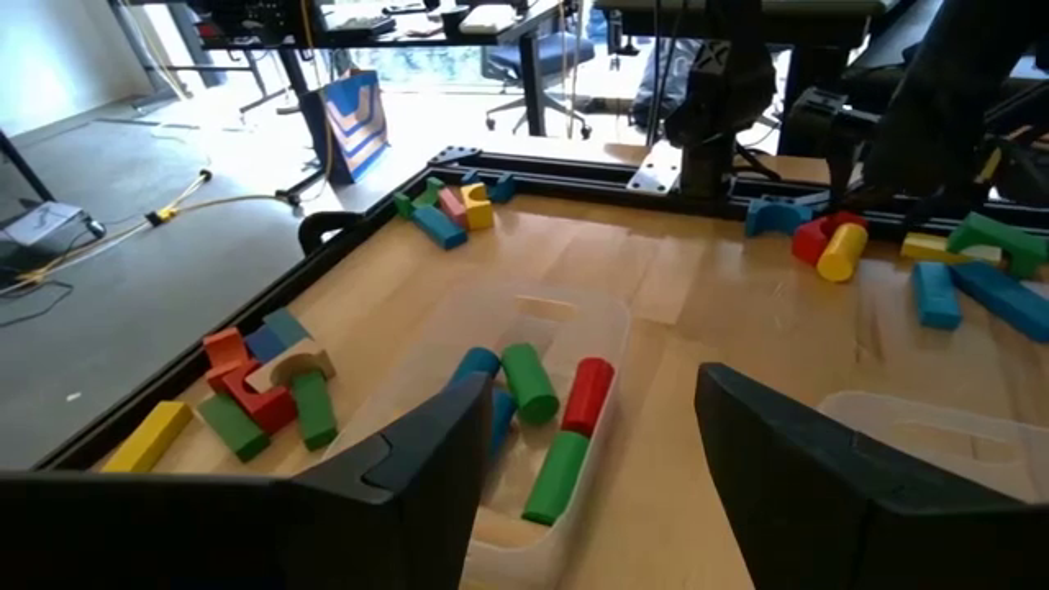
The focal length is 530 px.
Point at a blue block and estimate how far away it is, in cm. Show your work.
Pixel: (930, 276)
Opposite edges: (915, 300), (955, 291)
Span in pixels = sqrt((955 - 915)^2 + (300 - 291)^2) = 41 px
True span: about 3.3 cm
Depth = focal length * true span / span in pixels = 530 * 3.3 / 41 = 42.7 cm
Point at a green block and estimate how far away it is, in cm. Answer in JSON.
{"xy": [238, 431], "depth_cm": 40.6}
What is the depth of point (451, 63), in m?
3.477
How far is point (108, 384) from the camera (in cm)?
185.3
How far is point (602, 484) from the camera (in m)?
0.353
